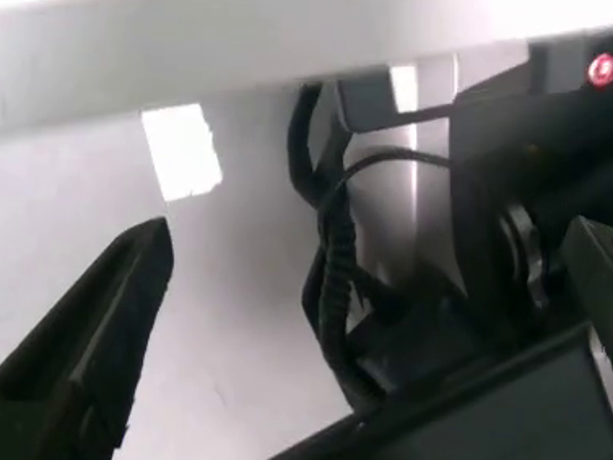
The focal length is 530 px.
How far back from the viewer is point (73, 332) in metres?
0.094

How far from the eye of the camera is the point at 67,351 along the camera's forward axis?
91 millimetres

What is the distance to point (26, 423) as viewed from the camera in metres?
0.075

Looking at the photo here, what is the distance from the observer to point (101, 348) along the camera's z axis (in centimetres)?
9.1

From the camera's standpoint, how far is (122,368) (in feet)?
0.325

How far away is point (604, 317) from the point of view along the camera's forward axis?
0.108m
